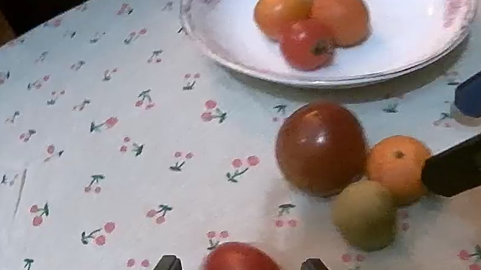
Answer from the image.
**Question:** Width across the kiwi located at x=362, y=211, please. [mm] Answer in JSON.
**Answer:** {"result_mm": 25}

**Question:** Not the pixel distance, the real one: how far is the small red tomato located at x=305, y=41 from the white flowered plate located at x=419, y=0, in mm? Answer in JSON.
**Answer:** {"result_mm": 101}

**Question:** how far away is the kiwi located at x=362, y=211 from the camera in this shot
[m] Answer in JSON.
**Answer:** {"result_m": 0.174}

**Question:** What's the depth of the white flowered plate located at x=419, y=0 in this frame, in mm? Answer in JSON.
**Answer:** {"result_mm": 270}

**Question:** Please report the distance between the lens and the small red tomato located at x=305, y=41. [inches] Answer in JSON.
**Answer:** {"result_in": 9.2}

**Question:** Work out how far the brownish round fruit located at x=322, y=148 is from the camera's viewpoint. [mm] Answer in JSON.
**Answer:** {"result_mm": 186}

